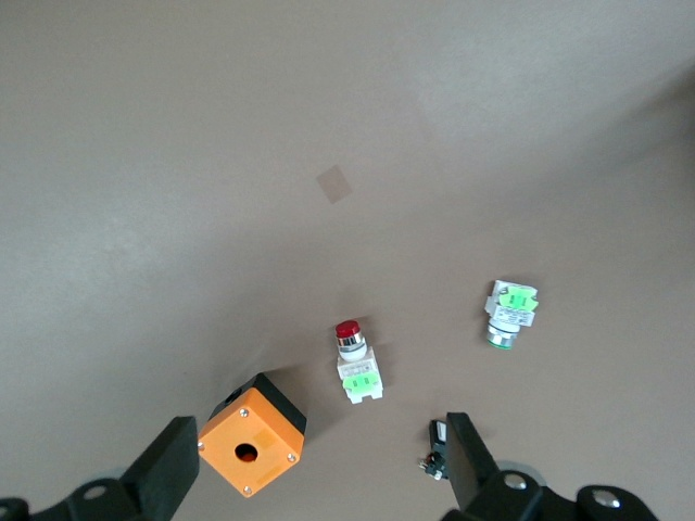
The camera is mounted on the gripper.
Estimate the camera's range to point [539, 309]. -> approximately 424 millimeters
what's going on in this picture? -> a few small electrical-looking parts and an orange and black box with a round hole are lying on a plain grey-beige surface, with black gripper fingers poking in at the bottom.
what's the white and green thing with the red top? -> a red push button or indicator light
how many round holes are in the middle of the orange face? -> there's just one.
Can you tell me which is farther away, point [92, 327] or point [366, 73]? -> point [92, 327]
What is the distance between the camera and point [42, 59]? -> approximately 371 millimeters
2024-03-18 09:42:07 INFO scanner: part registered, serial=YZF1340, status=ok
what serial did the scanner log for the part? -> the logged serial is YZF1340.
